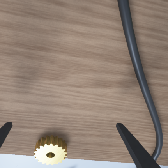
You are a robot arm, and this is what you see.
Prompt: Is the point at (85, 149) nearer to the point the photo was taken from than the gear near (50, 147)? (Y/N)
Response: N

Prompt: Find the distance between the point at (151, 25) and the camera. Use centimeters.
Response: approx. 9.1 centimeters

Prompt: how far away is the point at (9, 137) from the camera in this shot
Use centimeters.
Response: approx. 11.4 centimeters

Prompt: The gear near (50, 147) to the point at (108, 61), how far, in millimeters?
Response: approx. 100 millimeters

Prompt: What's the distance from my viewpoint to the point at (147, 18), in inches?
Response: approx. 3.5 inches

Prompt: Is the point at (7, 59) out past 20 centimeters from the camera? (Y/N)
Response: N

